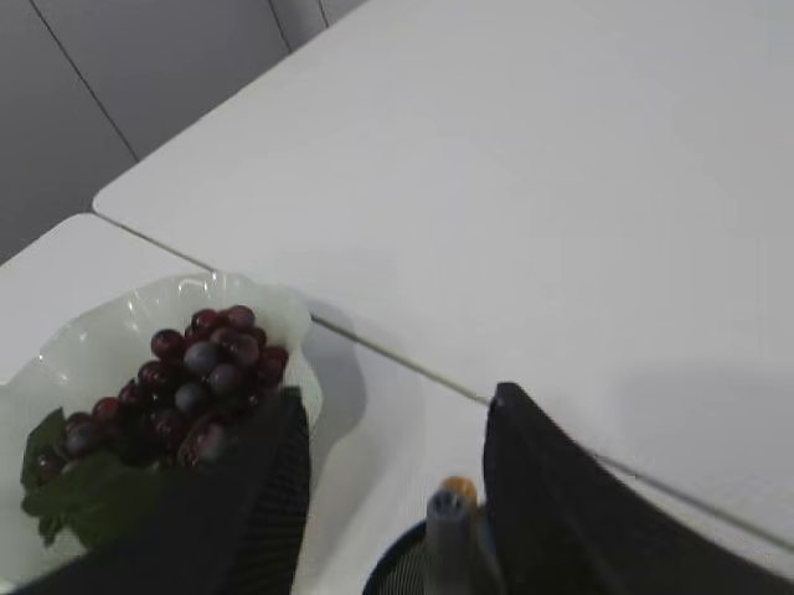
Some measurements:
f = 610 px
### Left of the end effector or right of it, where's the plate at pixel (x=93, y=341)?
left

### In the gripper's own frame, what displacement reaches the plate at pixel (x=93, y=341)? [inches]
8.0 inches to the left, 5.7 inches down, 10.8 inches forward

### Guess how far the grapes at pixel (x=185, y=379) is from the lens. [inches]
14.0 inches

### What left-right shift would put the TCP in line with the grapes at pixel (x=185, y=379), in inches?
4.6 inches to the left

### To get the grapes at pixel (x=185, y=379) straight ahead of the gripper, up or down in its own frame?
down

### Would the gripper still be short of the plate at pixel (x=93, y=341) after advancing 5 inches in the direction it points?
yes

